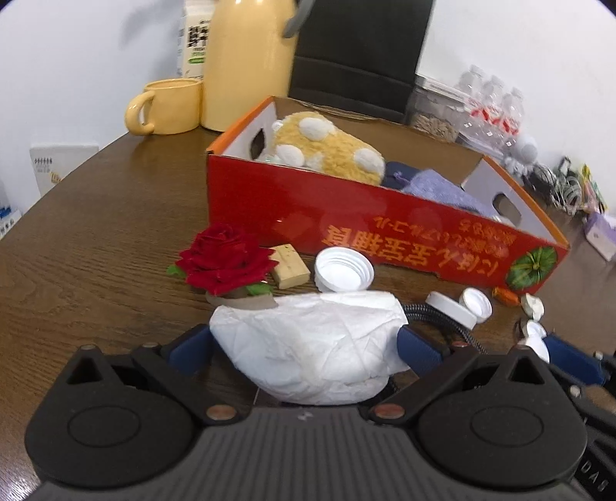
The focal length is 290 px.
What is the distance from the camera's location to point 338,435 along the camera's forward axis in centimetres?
5.2

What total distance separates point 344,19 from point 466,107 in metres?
0.28

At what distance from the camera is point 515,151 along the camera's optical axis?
1.796 ft

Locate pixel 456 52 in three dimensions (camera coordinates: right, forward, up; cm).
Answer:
(34.1, 46.1, 46.6)

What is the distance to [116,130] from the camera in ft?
2.10

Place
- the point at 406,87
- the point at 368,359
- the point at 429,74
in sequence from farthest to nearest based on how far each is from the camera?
the point at 429,74, the point at 406,87, the point at 368,359

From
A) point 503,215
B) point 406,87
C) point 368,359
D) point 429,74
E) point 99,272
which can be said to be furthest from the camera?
point 429,74

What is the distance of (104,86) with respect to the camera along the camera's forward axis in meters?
0.55

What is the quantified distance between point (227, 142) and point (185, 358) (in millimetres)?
155

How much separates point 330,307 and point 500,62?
73.6 cm

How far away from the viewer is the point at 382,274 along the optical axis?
8.64 inches

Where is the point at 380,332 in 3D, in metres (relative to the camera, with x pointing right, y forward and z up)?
(0.035, 0.130, -0.035)

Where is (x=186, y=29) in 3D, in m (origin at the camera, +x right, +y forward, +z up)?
(-0.203, 0.339, 0.385)

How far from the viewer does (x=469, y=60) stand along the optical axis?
0.47 meters

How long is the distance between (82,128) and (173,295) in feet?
2.86

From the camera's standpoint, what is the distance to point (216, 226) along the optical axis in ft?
0.57

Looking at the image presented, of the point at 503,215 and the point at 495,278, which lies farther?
the point at 503,215

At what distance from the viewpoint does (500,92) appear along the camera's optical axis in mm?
483

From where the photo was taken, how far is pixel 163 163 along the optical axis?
0.30 m

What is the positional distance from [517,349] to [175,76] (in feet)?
2.55

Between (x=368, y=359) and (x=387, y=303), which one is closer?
(x=368, y=359)

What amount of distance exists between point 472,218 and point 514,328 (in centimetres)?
11.3

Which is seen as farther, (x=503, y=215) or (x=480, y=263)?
(x=503, y=215)
